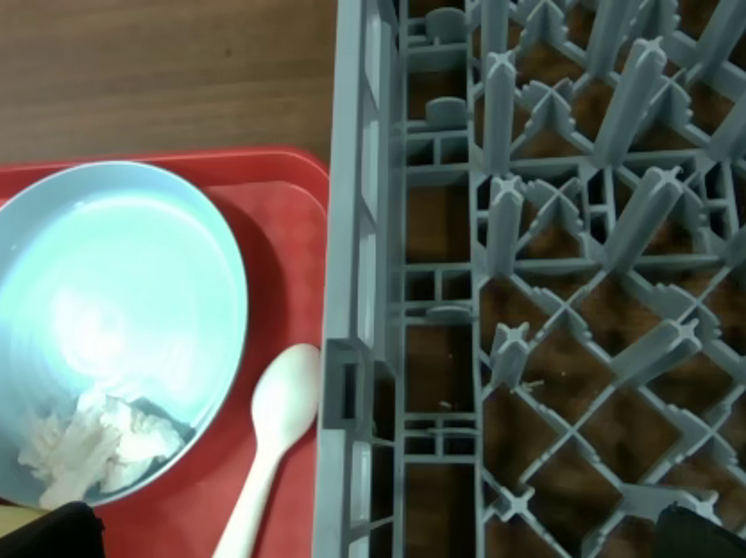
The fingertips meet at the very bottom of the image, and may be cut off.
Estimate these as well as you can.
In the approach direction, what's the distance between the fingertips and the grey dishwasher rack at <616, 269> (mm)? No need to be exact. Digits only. 175
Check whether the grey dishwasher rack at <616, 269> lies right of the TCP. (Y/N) Y
